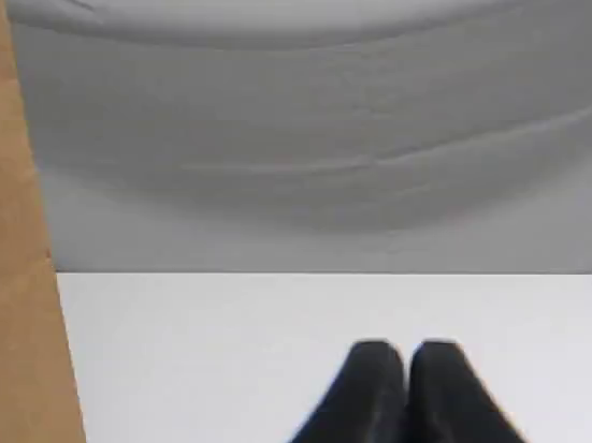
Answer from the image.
Question: What's the spatial distance between point (304,97) and point (216,152)?
a. 2.5 inches b. 5.1 inches
Answer: b

Question: Next, the distance between point (427,251) and point (345,164).
a. 11.5 inches b. 6.4 inches
Answer: b

Question: Tell me how far into the scene point (345,164) sits, measured from the camera.
a. 46.9 inches b. 30.0 inches
Answer: a

Question: Could you estimate how far point (327,64) is from the camera?
a. 26.6 inches b. 125.4 inches c. 74.8 inches d. 44.6 inches
Answer: d

